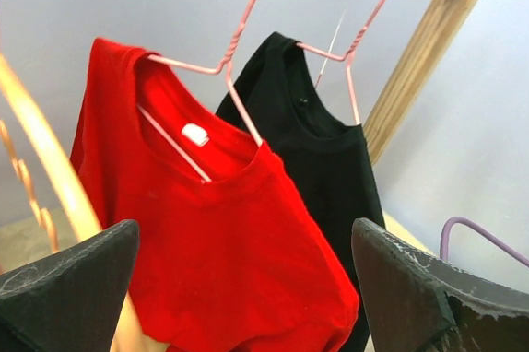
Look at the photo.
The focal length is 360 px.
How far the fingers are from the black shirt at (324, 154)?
283 mm
